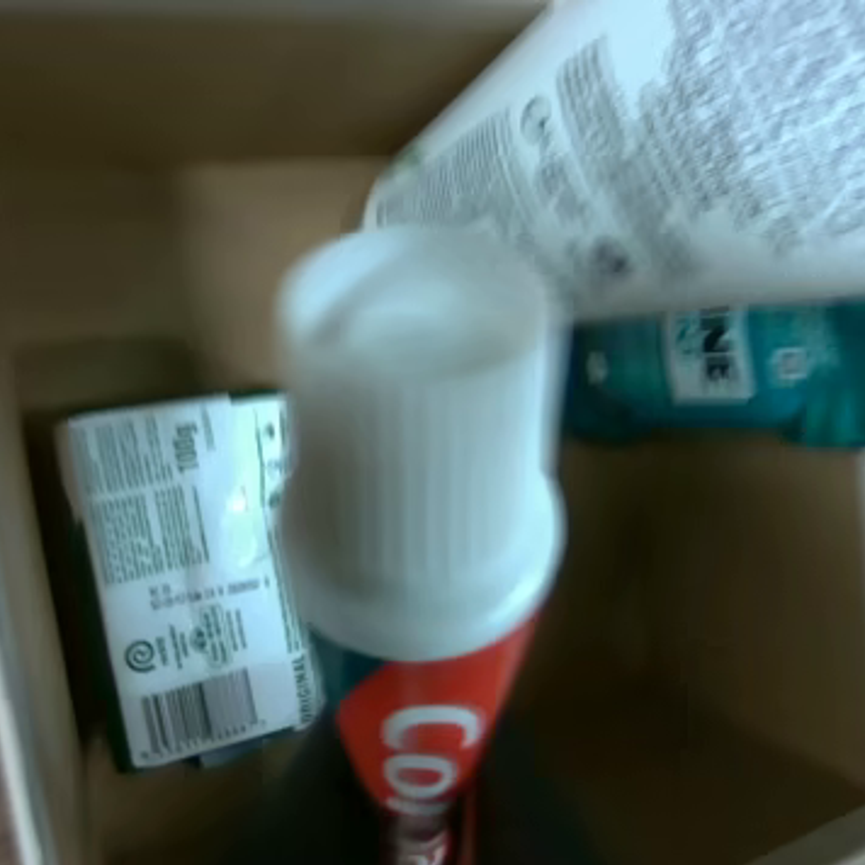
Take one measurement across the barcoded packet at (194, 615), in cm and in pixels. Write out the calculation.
Physical size ~ 8.8 cm
Edges: (168, 401), (212, 762)
Size in pixels = sqrt((212 - 168)**2 + (762 - 401)**2) = 364 px
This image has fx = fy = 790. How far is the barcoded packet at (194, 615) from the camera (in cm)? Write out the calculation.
Distance = focal length * physical size / size in pixels = 790 * 8.8 / 364 = 19.1 cm
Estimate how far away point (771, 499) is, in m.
0.211
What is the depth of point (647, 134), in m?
0.109
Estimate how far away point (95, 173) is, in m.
0.196
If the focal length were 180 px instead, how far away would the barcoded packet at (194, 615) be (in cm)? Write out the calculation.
Distance = focal length * physical size / size in pixels = 180 * 8.8 / 364 = 4.4 cm
